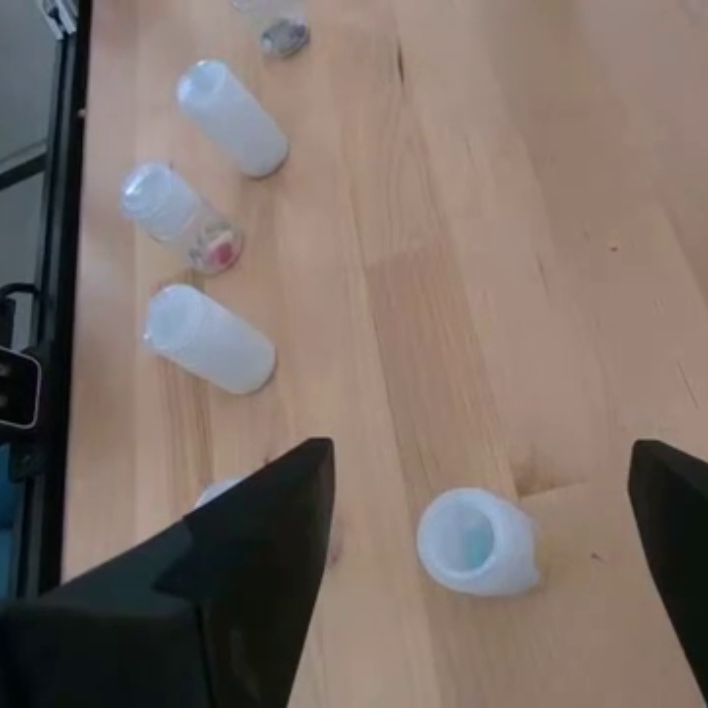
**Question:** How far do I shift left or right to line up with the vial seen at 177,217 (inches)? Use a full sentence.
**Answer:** In the left-right direction, the vial seen at 177,217 is displaced from the claw by 5 in left.

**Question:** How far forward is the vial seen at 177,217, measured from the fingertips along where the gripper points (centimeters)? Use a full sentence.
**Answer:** Along the gripper's pointing direction, the vial seen at 177,217 lies ahead of the fingertips by 22 cm.

